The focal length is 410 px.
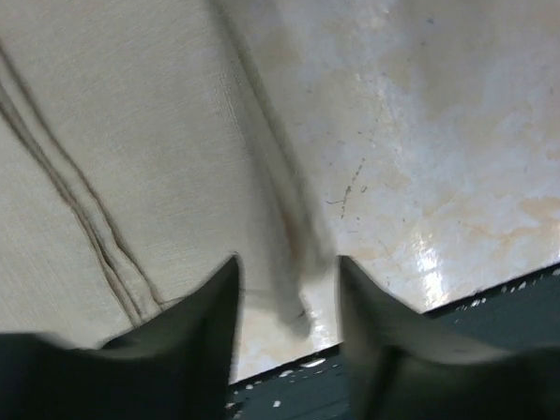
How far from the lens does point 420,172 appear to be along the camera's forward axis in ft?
0.649

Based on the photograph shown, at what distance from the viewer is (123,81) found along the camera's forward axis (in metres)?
0.163

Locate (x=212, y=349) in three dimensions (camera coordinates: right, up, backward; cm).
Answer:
(-1.4, -3.0, -8.7)

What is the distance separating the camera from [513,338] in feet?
0.844

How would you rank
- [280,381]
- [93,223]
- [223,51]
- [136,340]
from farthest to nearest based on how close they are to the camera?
[280,381] → [93,223] → [223,51] → [136,340]

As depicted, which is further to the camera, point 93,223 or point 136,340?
point 93,223

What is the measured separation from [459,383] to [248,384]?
0.741 feet

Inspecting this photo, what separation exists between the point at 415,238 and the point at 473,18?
0.108 metres

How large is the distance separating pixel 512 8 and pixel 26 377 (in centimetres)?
20.6

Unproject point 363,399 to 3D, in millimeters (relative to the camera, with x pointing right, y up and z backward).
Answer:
(19, -43, -90)

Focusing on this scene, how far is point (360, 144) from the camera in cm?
18.8

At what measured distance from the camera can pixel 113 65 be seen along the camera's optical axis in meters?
0.160

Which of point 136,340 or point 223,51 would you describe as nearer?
point 136,340

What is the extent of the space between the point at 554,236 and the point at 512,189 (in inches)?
1.85

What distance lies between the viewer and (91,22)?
0.501 feet

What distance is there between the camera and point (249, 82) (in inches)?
6.69

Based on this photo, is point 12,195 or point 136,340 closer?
point 136,340

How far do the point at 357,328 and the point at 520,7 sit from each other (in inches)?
6.28

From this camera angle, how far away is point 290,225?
0.664 feet

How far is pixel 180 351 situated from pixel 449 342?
48mm

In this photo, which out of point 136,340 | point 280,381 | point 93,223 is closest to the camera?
point 136,340

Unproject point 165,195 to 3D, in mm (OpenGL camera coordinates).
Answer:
(-52, 7, -187)

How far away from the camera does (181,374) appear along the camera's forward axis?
6.4 centimetres
